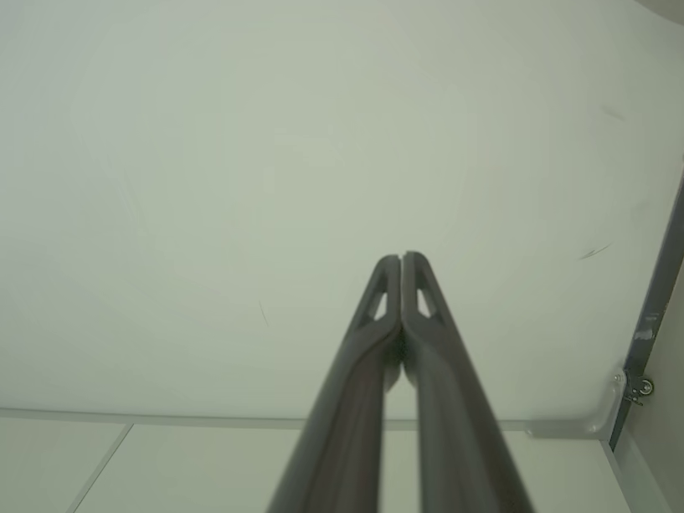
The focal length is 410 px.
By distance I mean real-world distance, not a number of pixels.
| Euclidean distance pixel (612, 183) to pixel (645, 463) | 683 millimetres. |
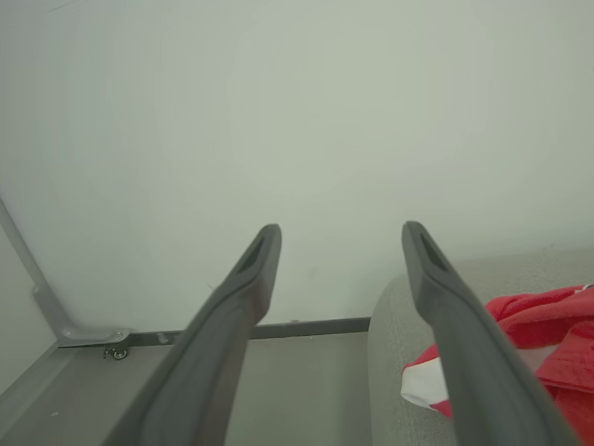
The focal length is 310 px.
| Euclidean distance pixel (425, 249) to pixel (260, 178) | 633 millimetres. |
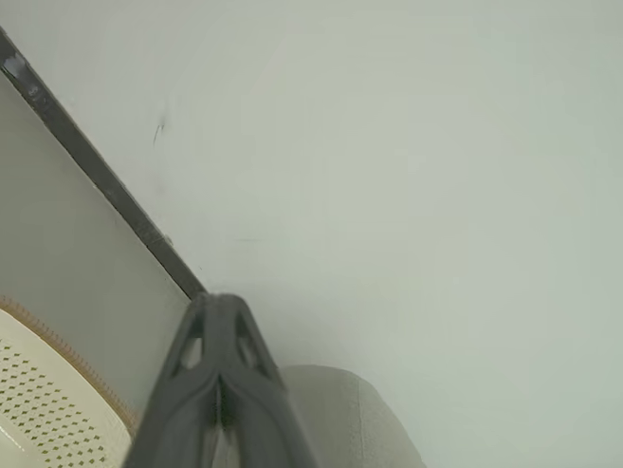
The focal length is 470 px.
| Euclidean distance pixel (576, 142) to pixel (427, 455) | 893 millimetres. |
